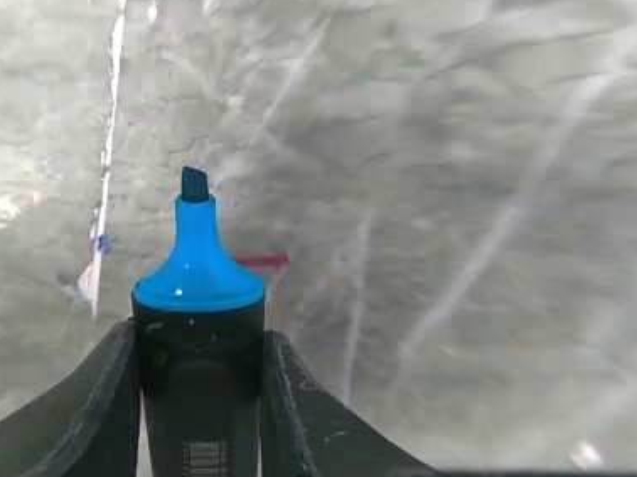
[request] Pixel (x=615, y=219) is how far from the camera? Measure in millimetres.
[reply] Roughly 215 mm
[request] Range to pixel (x=371, y=206)? Measure in millimetres.
[reply] Roughly 197 mm
[request] Using depth, how far is pixel (x=133, y=206) from pixel (x=39, y=270)? Measure in millimetres.
[reply] Roughly 33 mm
